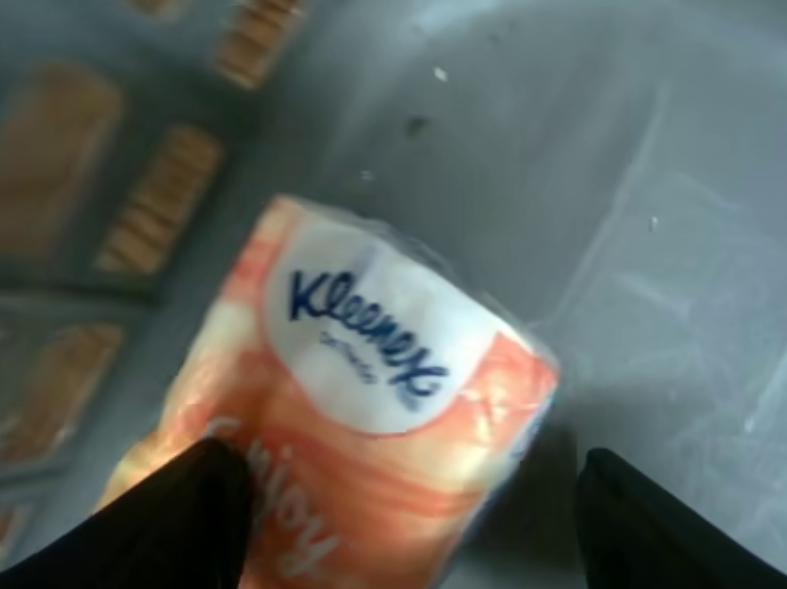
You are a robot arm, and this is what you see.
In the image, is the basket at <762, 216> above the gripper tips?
Yes.

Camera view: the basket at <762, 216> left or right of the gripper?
The answer is right.

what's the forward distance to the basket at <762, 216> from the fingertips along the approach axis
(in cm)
2.1 cm ahead.

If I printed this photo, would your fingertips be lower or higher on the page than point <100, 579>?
The fingertips are higher in the photo.

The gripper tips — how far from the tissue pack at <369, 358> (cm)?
Something like 2.6 cm.

